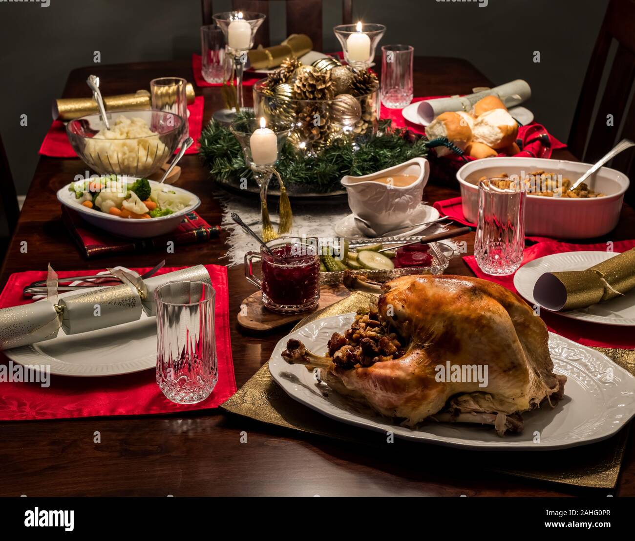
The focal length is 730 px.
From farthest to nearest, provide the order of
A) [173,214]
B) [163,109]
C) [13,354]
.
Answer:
[163,109], [173,214], [13,354]

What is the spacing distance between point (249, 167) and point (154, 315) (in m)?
0.63

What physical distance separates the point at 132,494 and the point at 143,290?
40cm

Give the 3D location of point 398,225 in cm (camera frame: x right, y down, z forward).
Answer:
(17, -9, 155)

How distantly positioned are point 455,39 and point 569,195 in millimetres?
2482

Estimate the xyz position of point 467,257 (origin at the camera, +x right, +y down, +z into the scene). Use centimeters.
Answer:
(30, -3, 146)

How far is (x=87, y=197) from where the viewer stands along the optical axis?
5.05 feet

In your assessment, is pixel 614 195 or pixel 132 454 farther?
pixel 614 195

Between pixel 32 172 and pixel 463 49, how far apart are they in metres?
2.34

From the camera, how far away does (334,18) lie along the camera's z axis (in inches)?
147

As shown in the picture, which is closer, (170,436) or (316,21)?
(170,436)

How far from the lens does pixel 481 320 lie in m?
0.84

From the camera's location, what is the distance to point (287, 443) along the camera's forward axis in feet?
2.96

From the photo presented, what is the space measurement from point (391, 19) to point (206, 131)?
85.1 inches

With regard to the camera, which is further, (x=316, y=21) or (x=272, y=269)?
(x=316, y=21)

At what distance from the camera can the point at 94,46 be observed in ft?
12.0

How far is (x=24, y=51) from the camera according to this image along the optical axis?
360cm

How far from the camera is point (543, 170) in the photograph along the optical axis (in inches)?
66.7

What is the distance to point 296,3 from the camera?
3.13m

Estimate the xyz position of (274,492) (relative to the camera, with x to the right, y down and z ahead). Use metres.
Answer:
(-0.05, 0.25, 0.82)

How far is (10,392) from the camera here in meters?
1.01

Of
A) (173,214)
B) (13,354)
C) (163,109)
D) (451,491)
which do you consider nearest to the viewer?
(451,491)

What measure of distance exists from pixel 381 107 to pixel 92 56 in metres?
1.90
